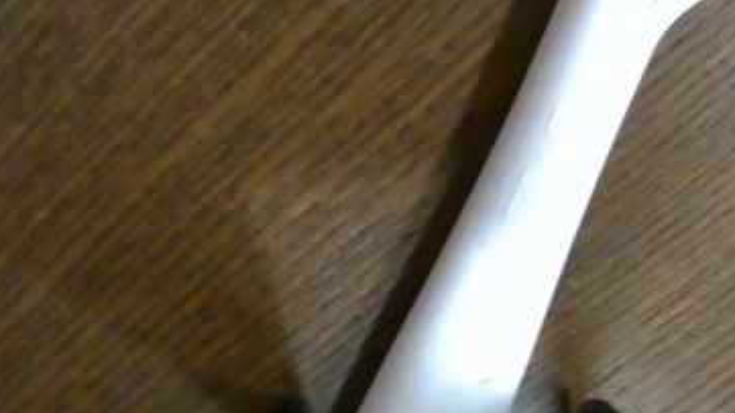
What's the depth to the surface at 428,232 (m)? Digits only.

0.085

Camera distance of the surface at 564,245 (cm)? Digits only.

8.3

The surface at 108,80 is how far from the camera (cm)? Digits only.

8.0

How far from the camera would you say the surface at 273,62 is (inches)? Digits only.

3.1

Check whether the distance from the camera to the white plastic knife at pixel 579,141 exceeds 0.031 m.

Yes.

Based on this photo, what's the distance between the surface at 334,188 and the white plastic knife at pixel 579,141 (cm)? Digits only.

3.0

